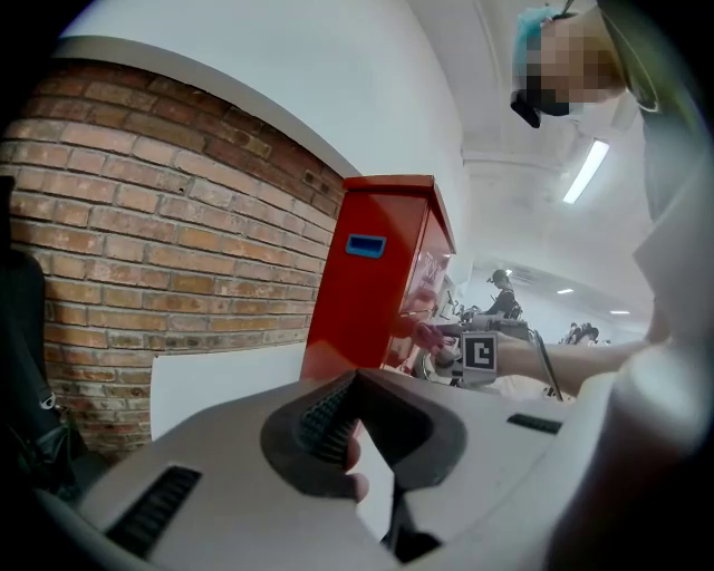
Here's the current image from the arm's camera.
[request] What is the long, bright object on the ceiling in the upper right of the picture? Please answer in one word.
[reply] Light
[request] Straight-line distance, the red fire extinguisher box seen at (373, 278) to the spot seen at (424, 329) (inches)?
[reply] 6.7 in.
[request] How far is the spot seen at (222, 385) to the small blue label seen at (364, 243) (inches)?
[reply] 19.2 in.
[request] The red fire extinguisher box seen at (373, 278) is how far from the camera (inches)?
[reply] 10.8 in.
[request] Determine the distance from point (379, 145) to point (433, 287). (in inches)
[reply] 21.6 in.
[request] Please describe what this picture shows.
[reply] The picture shows a wide-angle view from a gripper in an indoor space, with a red cabinet near a wall, a person close by on the right, and other people in the background.
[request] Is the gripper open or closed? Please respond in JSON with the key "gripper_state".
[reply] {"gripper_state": "open"}
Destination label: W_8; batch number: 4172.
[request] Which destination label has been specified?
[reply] The specified destination label is W_8.
